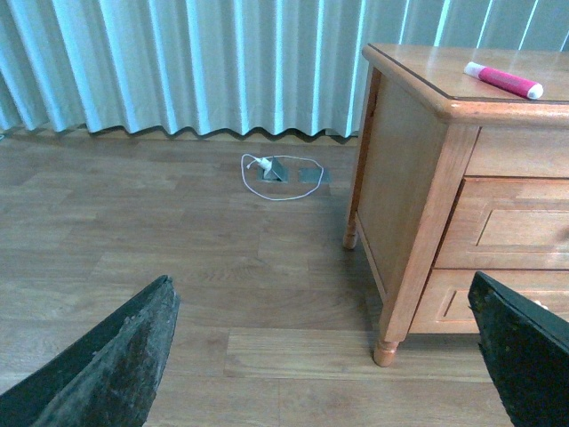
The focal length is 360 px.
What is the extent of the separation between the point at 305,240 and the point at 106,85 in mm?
1114

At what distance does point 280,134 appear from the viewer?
1.69 meters

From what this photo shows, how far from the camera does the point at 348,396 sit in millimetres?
626

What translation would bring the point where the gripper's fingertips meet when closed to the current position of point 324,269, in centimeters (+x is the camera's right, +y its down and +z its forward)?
(9.2, 11.1, 81.3)

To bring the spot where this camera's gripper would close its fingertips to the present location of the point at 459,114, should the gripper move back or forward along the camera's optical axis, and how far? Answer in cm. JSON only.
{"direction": "forward", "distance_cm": 27.0}

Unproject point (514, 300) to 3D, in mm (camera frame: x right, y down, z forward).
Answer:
(57, 20, 86)

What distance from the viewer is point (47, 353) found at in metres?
0.68

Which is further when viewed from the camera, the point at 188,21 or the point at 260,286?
the point at 188,21

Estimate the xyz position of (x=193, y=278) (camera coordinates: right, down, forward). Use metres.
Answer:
(-0.223, 0.148, 0.871)

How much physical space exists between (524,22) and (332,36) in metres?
0.68

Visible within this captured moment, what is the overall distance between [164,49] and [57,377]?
155.8 cm

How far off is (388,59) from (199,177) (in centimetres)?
89.6

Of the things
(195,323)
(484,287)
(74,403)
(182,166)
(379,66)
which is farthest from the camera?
(182,166)

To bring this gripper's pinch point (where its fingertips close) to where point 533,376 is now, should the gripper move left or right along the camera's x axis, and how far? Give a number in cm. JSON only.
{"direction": "right", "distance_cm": 4.4}

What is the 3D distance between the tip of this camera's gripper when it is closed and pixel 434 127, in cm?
38.0

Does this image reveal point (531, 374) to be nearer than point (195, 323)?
Yes

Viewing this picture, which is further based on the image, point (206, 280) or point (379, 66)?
point (206, 280)

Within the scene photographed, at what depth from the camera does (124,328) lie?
0.07 m

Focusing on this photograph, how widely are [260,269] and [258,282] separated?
4.7 centimetres

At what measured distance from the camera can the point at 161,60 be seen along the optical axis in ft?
4.59

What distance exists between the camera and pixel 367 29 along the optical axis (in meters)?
1.38

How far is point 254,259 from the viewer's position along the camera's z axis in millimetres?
940

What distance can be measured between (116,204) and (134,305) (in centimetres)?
118.0

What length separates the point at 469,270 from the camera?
1.704 ft

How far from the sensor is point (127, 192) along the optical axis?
120.9cm

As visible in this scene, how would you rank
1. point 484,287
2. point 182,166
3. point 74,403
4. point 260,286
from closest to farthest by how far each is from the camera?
point 74,403 < point 484,287 < point 260,286 < point 182,166

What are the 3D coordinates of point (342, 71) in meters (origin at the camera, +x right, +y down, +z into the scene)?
(0.245, -0.615, 1.479)
